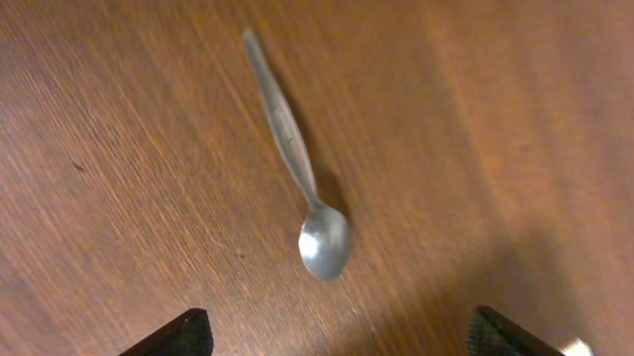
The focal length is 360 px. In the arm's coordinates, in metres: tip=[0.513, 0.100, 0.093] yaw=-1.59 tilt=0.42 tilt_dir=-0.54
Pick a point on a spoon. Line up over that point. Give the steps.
Spoon: at (324, 238)
Where the gripper would land: (301, 249)
Gap right in the picture ≈ 0.012 m
Gap up in the picture ≈ 0.005 m
Picture right, in the arm's axes = (cos(yaw), sin(yaw)) = (cos(-1.59), sin(-1.59)) = (-0.019, -1.000)
Picture up, in the arm's axes = (-sin(yaw), cos(yaw)) = (1.000, -0.019)
Move = gap right · picture right + gap up · picture up = 0.012 · (-0.019, -1.000) + 0.005 · (1.000, -0.019) = (0.005, -0.012) m
Target = tip + move = (0.513, 0.100) + (0.005, -0.012) = (0.518, 0.088) m
Distance to move = √(0.005² + (-0.012)²) = 0.013 m
Lined up before the move (within 0.02 m)? 0.013 < 0.02, so yes
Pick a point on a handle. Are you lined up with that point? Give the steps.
Handle: at (280, 117)
Where the gripper would land: (301, 249)
Gap right in the picture ≈ -0.010 m
Gap up in the picture ≈ 0.067 m
Picture right, in the arm's axes = (cos(yaw), sin(yaw)) = (cos(-1.59), sin(-1.59)) = (-0.019, -1.000)
Picture up, in the arm's axes = (-sin(yaw), cos(yaw)) = (1.000, -0.019)
Move = gap right · picture right + gap up · picture up = -0.010 · (-0.019, -1.000) + 0.067 · (1.000, -0.019) = (0.067, 0.009) m
Target = tip + move = (0.513, 0.100) + (0.067, 0.009) = (0.580, 0.109) m
Distance to move = √(0.067² + 0.009²) = 0.068 m
Lined up (within 0.02 m)? 0.068 ≥ 0.02, so no
